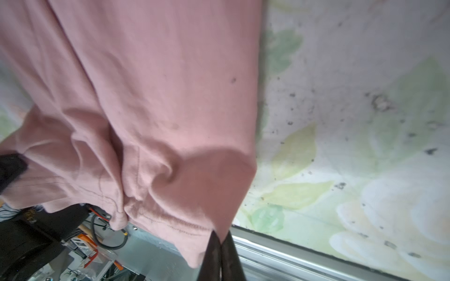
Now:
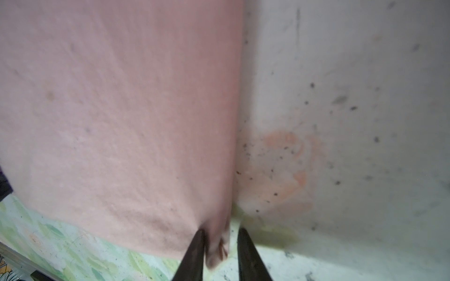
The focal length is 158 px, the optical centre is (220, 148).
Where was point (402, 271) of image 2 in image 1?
out of view
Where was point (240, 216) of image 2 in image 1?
moved
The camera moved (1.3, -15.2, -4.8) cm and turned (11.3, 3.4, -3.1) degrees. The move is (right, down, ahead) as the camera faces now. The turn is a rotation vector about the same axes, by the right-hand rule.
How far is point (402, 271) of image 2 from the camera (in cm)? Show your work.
Match in image 1: out of view, so can't triangulate
Depth by eye ≈ 7.0 cm
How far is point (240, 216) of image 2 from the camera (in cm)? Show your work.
Match in image 1: it moved, so can't triangulate
Depth by eye ≈ 9.0 cm
